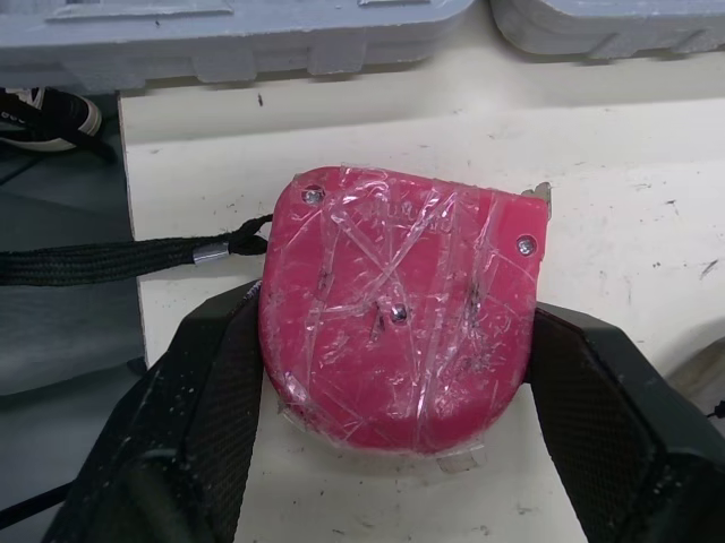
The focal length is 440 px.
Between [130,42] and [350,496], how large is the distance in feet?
0.344

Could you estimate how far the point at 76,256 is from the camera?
0.332 ft

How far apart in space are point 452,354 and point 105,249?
81 millimetres

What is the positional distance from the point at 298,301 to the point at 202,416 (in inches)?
1.20

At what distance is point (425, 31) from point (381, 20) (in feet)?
0.035

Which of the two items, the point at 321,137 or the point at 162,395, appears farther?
the point at 321,137

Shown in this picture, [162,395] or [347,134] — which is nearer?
[162,395]

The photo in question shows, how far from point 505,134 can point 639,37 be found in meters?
0.039

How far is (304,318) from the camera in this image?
85 millimetres

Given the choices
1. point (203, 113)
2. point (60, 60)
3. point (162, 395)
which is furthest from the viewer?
point (203, 113)

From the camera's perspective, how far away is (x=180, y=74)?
99 mm

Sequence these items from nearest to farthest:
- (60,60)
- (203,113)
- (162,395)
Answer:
(162,395), (60,60), (203,113)

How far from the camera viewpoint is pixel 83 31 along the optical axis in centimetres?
8.3

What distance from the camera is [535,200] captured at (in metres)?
0.094

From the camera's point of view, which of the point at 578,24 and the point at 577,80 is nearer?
the point at 578,24

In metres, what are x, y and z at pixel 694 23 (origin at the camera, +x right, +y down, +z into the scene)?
(0.082, -0.063, 0.108)

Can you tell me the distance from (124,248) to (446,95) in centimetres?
9.1

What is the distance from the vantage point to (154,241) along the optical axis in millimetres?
102

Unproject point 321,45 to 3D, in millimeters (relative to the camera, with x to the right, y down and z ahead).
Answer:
(-9, -50, 95)

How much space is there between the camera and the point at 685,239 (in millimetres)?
123

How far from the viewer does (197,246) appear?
0.101 metres

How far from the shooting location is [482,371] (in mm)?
86

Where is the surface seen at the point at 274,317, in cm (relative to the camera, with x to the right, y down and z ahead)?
(-1.7, 0.8, 8.5)
